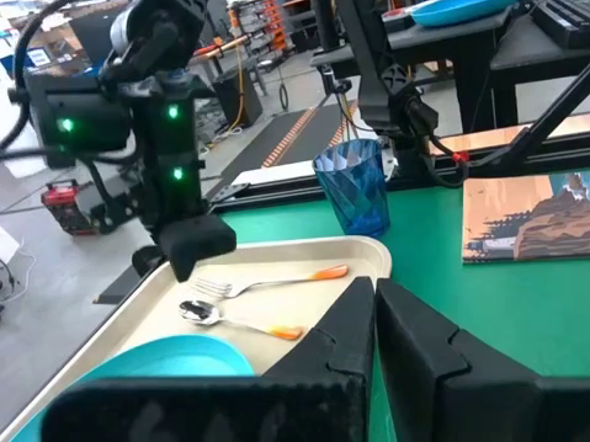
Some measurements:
### Say whether the arm needs to shift left or right to align with the orange-red handle near (336, 271). Use a full sentence.
To line up with the orange-red handle near (336, 271), the gripper must shift left.

### What is the forward (approach-axis) distance from the jaw tips to the orange-red handle near (336, 271)? Use a full sentence.
The fingertips would come level with the orange-red handle near (336, 271) after a forward move of 34.0 centimetres.

### How far does the cup near (355, 175) sit from the gripper fingertips? Use a full sentence.
The distance separating the cup near (355, 175) from the fingertips is 38.2 centimetres.

